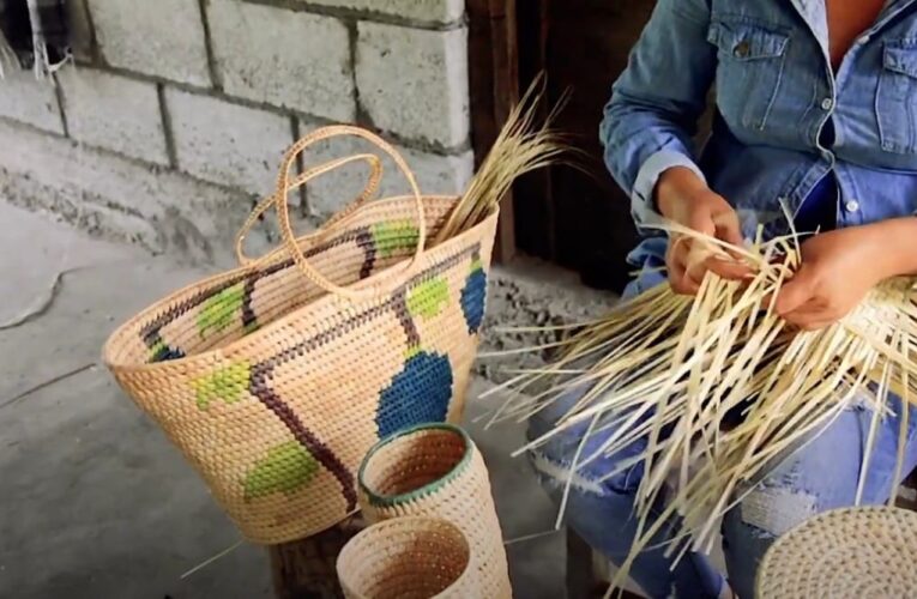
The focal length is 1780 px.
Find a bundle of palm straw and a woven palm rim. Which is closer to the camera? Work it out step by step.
Bundle of palm straw: pixel (508, 161), depth ~ 223.2 cm
Woven palm rim: pixel (421, 489), depth ~ 183.8 cm
Depths: 183.8 < 223.2
Answer: woven palm rim
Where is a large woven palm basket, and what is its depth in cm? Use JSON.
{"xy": [313, 352], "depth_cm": 192.6}
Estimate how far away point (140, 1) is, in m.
3.14
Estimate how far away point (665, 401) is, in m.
1.82
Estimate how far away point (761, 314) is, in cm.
184.0
